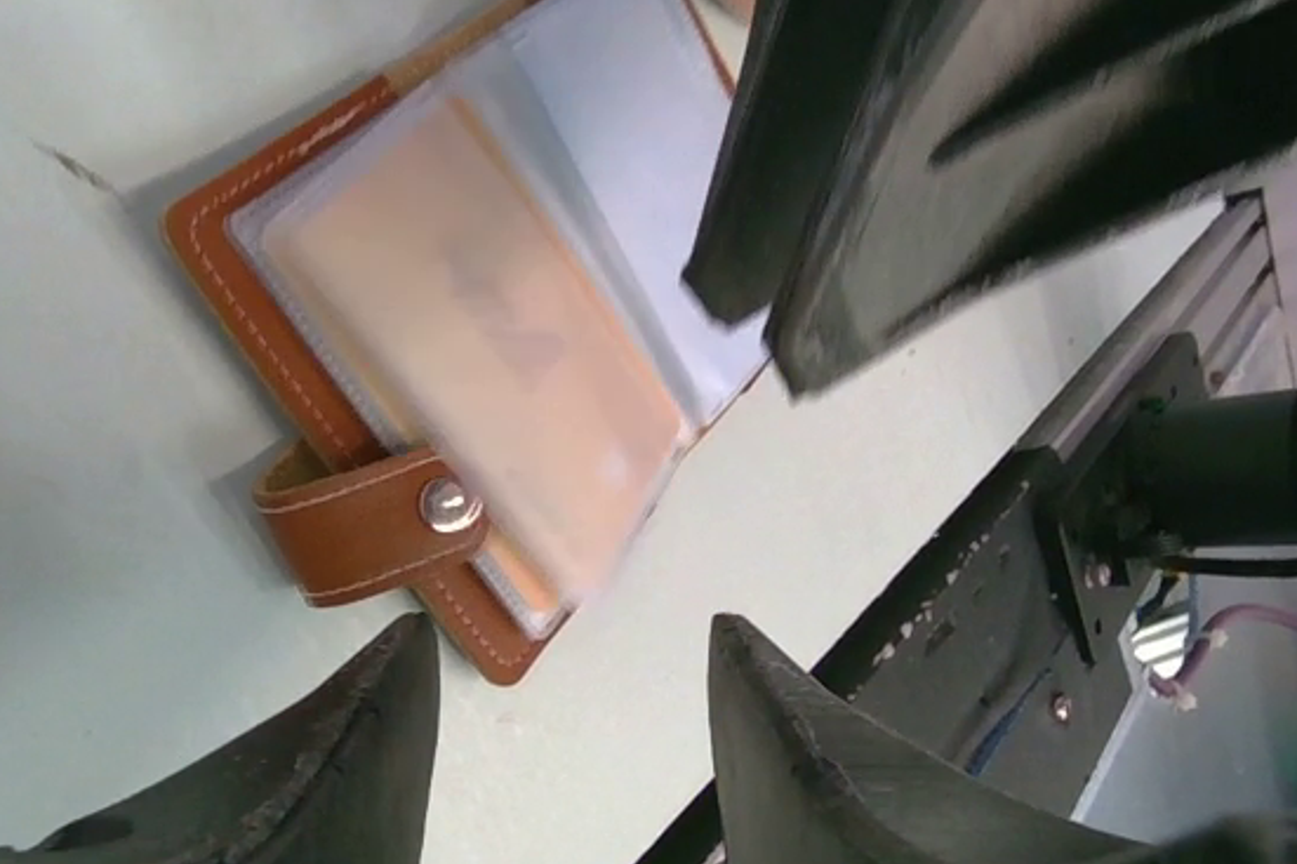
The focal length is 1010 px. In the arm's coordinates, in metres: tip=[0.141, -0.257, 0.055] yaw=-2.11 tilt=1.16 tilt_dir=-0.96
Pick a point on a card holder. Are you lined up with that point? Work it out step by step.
Card holder: at (366, 530)
Where the gripper would land, going straight down: (388, 636)
Error right in the image ~ -0.014 m
Error up in the image ~ 0.017 m
Image right, in the arm's axes = (cos(yaw), sin(yaw)) = (cos(-2.11), sin(-2.11)) = (-0.513, -0.858)
Image up, in the arm's axes = (-sin(yaw), cos(yaw)) = (0.858, -0.513)
Move = error right * image right + error up * image up = -0.014 * (-0.513, -0.858) + 0.017 * (0.858, -0.513) = (0.022, 0.003) m
New position = tip + move = (0.141, -0.257) + (0.022, 0.003) = (0.163, -0.254) m
Length of the move = sqrt(0.022**2 + 0.003**2) = 0.022 m
Lined up (within 0.02 m)? 0.022 >= 0.02, so no
